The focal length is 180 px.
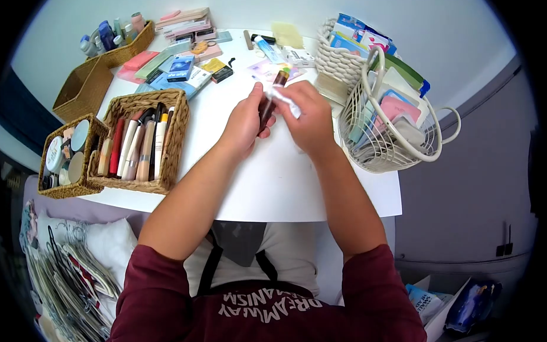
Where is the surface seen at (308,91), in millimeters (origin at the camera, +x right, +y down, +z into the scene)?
(51, -115, 243)

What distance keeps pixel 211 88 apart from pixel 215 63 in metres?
0.082

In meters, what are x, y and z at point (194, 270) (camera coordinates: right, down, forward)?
(-0.205, 0.262, 0.395)

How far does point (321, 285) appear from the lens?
604mm

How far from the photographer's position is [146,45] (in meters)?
0.371

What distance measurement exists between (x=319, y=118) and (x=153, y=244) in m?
0.303

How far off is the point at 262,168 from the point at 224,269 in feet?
0.990

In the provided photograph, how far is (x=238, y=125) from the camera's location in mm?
239

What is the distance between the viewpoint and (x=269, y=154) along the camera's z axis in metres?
0.347

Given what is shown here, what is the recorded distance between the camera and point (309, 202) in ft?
1.132

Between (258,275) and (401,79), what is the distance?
1.859 feet

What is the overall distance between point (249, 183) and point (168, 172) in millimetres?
148

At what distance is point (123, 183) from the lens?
22.2 cm

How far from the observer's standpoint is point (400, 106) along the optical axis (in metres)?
0.286

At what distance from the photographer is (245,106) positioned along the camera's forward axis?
241 millimetres

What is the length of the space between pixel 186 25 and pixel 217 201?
19.47 inches

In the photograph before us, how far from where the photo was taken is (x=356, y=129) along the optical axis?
1.083 feet

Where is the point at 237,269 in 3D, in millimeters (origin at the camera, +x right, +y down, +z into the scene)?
(-94, 267, 432)
